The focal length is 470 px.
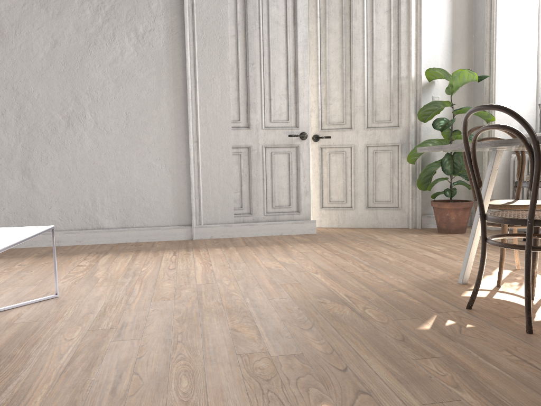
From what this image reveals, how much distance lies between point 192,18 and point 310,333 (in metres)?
3.49

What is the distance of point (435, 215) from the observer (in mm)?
4623

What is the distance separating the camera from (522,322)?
200 centimetres

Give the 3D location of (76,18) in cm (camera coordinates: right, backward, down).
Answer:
(-175, -423, -170)

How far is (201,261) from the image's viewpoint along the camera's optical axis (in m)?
3.47

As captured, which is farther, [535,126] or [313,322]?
[535,126]

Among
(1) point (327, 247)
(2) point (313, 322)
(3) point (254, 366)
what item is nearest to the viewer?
(3) point (254, 366)

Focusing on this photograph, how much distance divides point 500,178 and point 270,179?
2308mm

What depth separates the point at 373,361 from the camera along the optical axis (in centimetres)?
164

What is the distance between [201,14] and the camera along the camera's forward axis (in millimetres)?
4416

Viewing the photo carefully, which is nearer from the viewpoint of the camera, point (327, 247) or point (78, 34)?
point (327, 247)

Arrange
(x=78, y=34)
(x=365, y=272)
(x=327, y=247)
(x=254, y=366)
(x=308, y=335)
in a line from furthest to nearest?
(x=78, y=34) > (x=327, y=247) > (x=365, y=272) > (x=308, y=335) > (x=254, y=366)

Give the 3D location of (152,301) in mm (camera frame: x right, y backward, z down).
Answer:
(-617, -2448, 491)

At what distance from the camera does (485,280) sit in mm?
2721

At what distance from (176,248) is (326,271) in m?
1.57

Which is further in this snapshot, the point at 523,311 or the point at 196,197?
the point at 196,197

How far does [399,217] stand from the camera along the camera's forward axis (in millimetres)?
4993

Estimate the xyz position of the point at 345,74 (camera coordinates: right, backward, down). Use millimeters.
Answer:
(805, -5007, -1418)

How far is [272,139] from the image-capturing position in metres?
4.65

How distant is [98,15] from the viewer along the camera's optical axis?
4.25m

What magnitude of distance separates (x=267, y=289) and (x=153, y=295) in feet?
2.05

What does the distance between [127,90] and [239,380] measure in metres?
3.50

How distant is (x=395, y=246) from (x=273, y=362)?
249 cm
